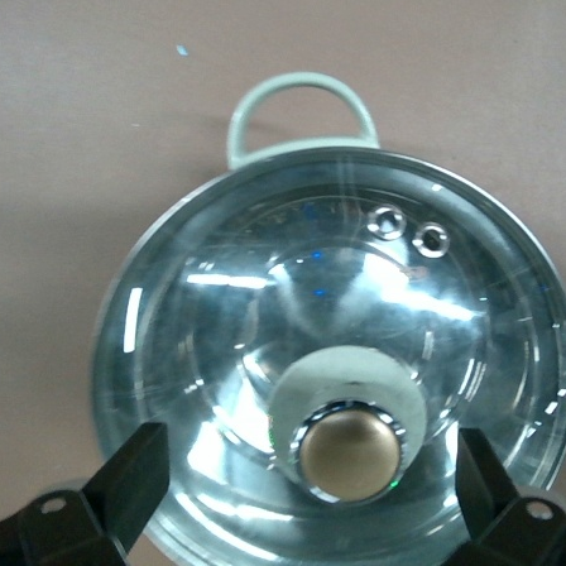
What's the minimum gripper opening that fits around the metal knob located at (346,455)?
3.9 cm
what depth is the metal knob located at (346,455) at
18.5 cm
